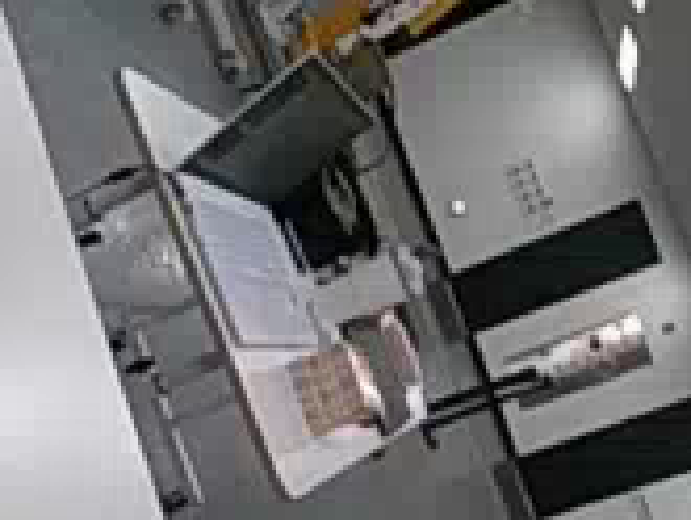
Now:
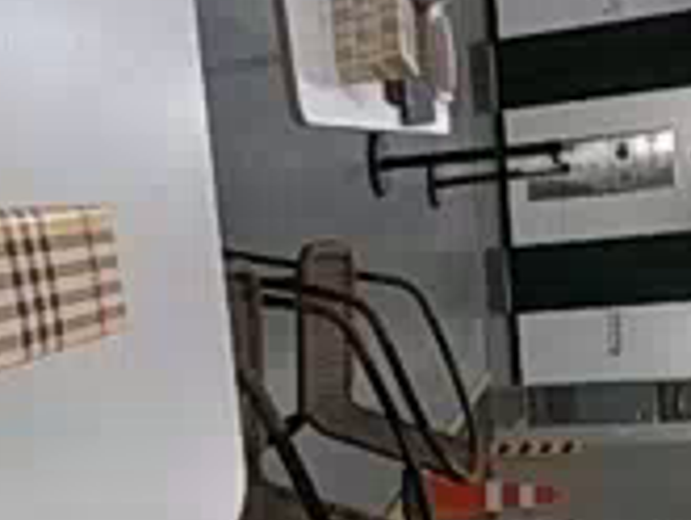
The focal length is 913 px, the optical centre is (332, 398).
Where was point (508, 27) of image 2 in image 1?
[458, 262]
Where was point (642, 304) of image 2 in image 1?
[660, 479]
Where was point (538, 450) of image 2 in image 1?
out of view
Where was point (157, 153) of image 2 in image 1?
out of view
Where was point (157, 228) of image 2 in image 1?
out of view
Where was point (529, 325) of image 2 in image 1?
out of view
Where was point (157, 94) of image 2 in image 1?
out of view
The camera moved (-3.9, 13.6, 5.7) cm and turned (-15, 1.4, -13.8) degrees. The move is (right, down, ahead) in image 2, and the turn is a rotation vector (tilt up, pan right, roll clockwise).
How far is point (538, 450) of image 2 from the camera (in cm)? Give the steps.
In image 1: out of view, so can't triangulate
Depth ≈ 803.2 cm
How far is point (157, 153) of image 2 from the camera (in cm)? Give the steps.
In image 1: out of view, so can't triangulate
Depth ≈ 48.8 cm
